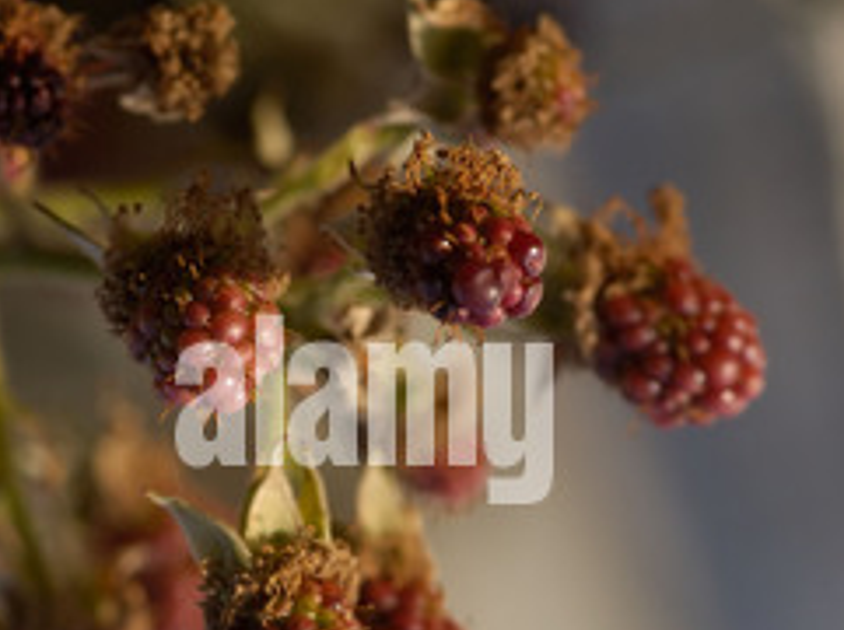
Query: What's the camera's distance to the green leaf near (450, 36) in millimeters? Leave out the unit.
Result: 181
Query: I'm about to grab the unripe blackberry near (197, 295). How wide is it in millimeters? Leave out the unit.
Result: 12
